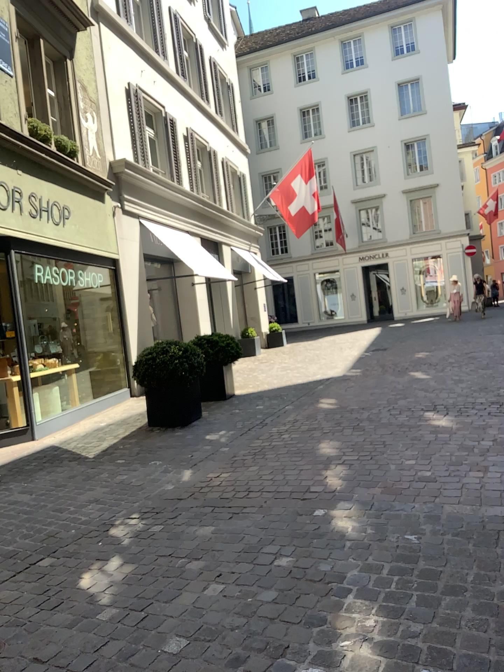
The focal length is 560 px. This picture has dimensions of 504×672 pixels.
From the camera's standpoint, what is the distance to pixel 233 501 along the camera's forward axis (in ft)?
12.4

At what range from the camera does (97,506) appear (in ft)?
13.1

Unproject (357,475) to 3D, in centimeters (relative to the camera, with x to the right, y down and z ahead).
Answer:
(74, 100, 398)

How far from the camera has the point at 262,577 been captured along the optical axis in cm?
263

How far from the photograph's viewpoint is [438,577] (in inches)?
96.4

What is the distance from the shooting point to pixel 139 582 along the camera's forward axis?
108 inches

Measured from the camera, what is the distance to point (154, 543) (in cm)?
323

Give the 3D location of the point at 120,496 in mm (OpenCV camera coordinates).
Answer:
(-983, 1205, 4184)

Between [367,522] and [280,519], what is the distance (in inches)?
20.3

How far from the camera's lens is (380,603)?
2.29m

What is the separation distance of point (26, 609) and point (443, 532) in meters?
2.09

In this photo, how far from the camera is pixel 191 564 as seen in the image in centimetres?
288

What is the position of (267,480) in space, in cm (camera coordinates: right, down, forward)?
(11, 108, 414)

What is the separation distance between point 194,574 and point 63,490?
2.05 metres

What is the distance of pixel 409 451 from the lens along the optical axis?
14.4ft
